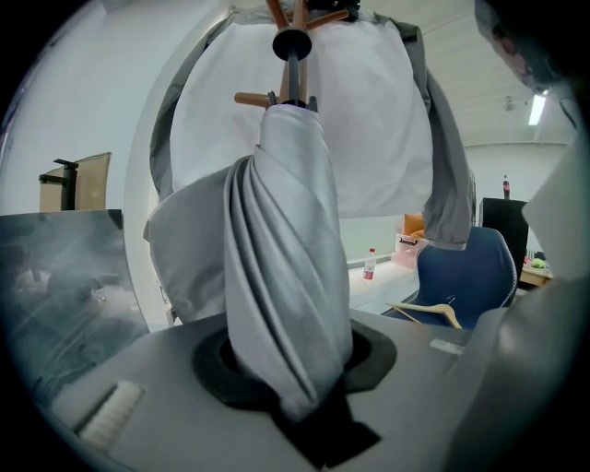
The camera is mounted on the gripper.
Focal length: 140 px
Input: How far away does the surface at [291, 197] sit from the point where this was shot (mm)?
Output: 74
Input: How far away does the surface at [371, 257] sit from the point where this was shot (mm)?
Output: 812
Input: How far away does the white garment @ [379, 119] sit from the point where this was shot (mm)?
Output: 129
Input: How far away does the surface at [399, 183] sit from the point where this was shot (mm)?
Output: 144
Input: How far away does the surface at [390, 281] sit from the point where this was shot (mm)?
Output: 802
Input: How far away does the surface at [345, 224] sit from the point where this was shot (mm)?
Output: 916
